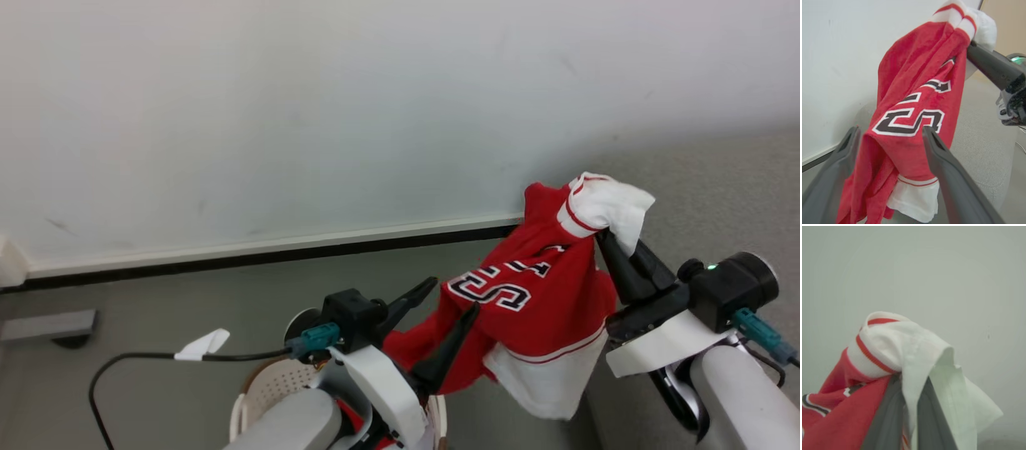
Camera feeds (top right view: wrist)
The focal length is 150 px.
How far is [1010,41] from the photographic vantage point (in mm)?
1440

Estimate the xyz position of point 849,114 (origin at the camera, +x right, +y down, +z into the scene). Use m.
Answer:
(-0.311, 0.011, 0.700)

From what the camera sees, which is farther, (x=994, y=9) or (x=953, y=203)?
(x=994, y=9)

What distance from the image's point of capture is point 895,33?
2.388 feet

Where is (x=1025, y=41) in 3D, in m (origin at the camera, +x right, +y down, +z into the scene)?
(0.908, -0.576, 1.393)

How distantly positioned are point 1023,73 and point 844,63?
56.6cm

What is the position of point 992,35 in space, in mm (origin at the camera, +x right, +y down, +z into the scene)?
(78, -77, 169)

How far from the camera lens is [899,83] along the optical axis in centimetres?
13.9

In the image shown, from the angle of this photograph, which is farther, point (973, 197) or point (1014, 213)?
point (1014, 213)

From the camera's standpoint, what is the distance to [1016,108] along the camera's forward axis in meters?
0.166

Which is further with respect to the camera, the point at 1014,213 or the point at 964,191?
the point at 1014,213

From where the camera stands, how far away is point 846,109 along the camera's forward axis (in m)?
0.665

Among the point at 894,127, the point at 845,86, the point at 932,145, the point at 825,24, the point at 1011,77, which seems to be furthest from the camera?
the point at 845,86

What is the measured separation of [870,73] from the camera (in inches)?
27.74

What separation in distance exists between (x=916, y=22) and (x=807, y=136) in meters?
0.767

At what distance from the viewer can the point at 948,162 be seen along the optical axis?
78 millimetres

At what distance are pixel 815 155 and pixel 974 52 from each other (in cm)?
72.0

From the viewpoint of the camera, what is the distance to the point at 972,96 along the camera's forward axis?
84.7 cm

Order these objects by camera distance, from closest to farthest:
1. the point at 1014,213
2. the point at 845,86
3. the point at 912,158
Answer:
the point at 912,158 < the point at 845,86 < the point at 1014,213

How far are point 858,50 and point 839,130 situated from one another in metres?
0.378

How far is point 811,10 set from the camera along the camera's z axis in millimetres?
397

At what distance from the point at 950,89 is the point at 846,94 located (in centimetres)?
58.8

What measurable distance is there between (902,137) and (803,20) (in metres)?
0.502
